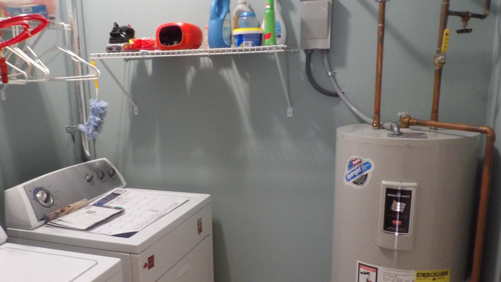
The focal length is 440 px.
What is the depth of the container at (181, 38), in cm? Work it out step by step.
Edge pixels: (155, 36), (202, 35)
Physical size ≈ 21.5 cm
Apparent size = sqrt((202 - 155)^2 + (36 - 35)^2) = 47 px
Depth = focal length * physical size / apparent size = 440 * 21.5 / 47 = 201.3 cm
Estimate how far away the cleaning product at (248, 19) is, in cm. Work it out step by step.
Edge pixels: (237, 23), (259, 23)
Physical size ≈ 9.2 cm
Apparent size = 259 - 237 = 22 px
Depth = focal length * physical size / apparent size = 440 * 9.2 / 22 = 184.0 cm
